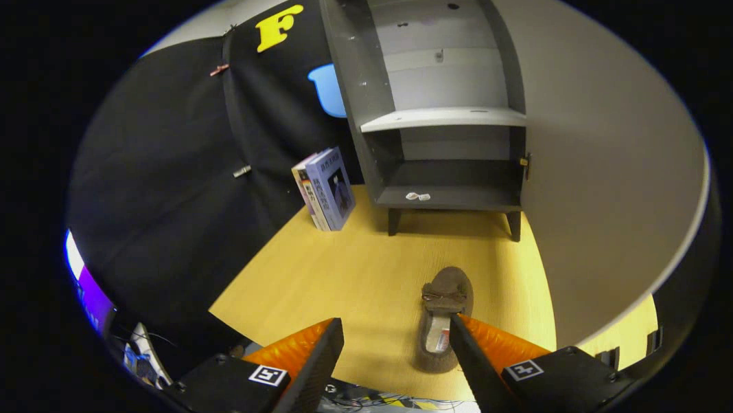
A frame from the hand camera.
(1) The wooden tabletop at (335,280) vs pixel (257,214), which is nearer the lens?
Solution: The wooden tabletop at (335,280)
(2) What's farther from the viewpoint: the grey shoe cabinet at (445,119) or the brown slipper-like shoe at (441,311)?
Solution: The grey shoe cabinet
(3) how much further is pixel (493,214) than pixel (525,187) from the cam
Use millimeters.
Solution: 211 mm
(4) What depth does the camera see pixel (241,287) at? Use millimeters.
Solution: 563 mm
